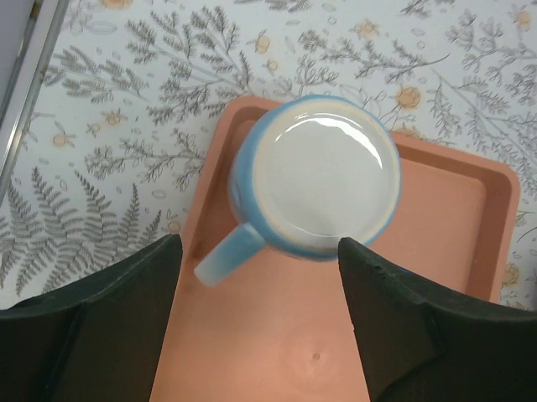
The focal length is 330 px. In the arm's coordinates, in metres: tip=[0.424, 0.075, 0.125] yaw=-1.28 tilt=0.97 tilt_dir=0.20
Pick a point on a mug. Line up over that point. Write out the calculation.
Mug: pixel (315, 172)
Where the gripper would land: (258, 243)
Error right in the image ≈ 0.026 m
Error up in the image ≈ 0.033 m
Image right, in the arm's axes = (cos(yaw), sin(yaw)) = (cos(-1.28), sin(-1.28)) = (0.287, -0.958)
Image up, in the arm's axes = (-sin(yaw), cos(yaw)) = (0.958, 0.287)
Move = error right · image right + error up · image up = 0.026 · (0.287, -0.958) + 0.033 · (0.958, 0.287) = (0.039, -0.015) m
Target = tip + move = (0.424, 0.075) + (0.039, -0.015) = (0.463, 0.060) m
Distance to move = √(0.039² + (-0.015)²) = 0.042 m
Lined up before moving (within 0.02 m)? 0.042 ≥ 0.02, so no
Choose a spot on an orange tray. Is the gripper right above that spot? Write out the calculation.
Orange tray: pixel (267, 335)
Where the gripper would land: (258, 243)
Error right in the image ≈ 0.017 m
Error up in the image ≈ -0.070 m
Image right, in the arm's axes = (cos(yaw), sin(yaw)) = (cos(-1.28), sin(-1.28)) = (0.287, -0.958)
Image up, in the arm's axes = (-sin(yaw), cos(yaw)) = (0.958, 0.287)
Move = error right · image right + error up · image up = 0.017 · (0.287, -0.958) + (-0.070) · (0.958, 0.287) = (-0.062, -0.036) m
Target = tip + move = (0.424, 0.075) + (-0.062, -0.036) = (0.362, 0.039) m
Distance to move = √((-0.062)² + (-0.036)²) = 0.072 m
Lined up (within 0.02 m)? 0.072 ≥ 0.02, so no
